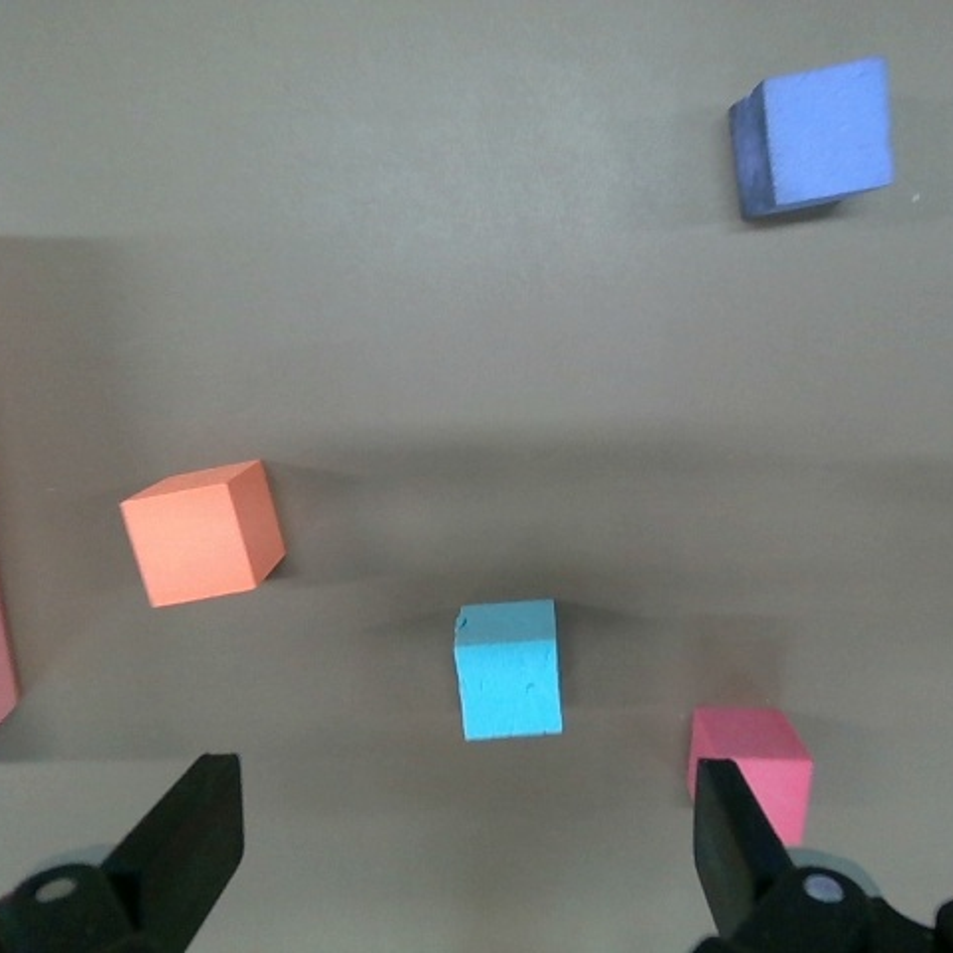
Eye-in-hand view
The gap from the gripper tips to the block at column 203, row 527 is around 0.300 meters.
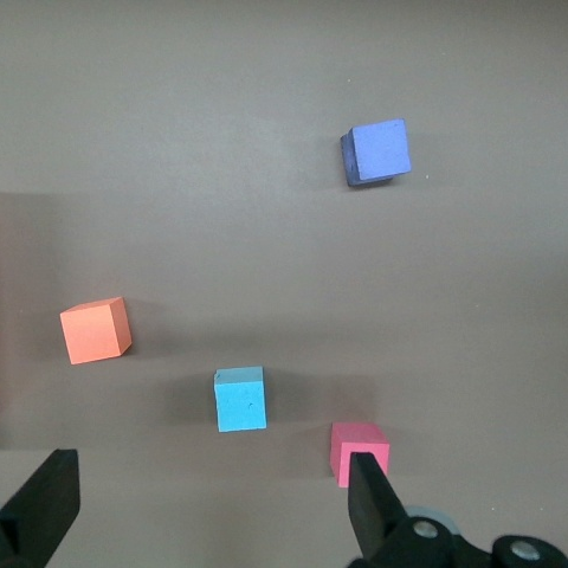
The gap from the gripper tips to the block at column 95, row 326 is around 0.399 meters.
